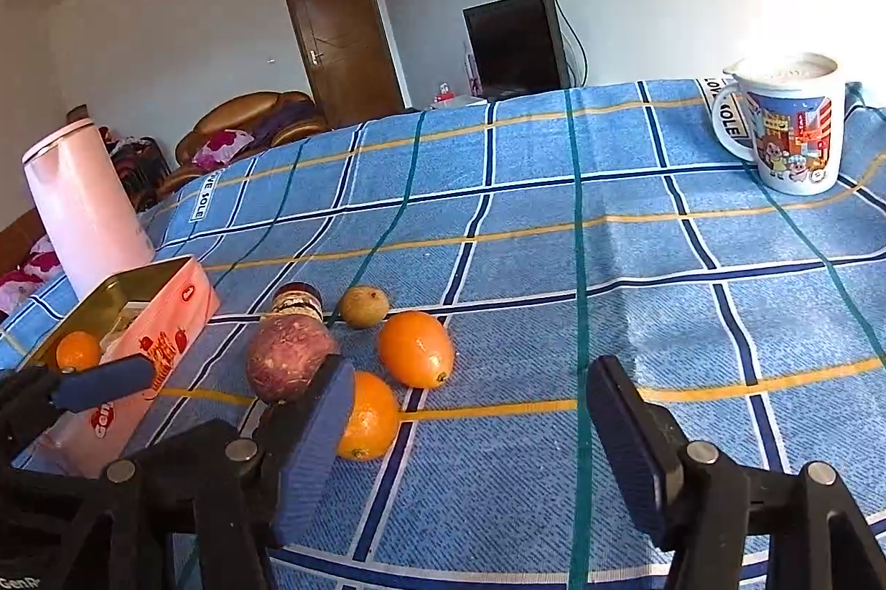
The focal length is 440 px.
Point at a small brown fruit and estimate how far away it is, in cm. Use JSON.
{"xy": [365, 305], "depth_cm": 24.9}
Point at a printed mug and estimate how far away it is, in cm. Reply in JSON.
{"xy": [792, 104], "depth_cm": 23.4}
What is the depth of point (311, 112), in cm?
342.6
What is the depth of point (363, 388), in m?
0.171
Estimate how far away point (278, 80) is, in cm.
384.3
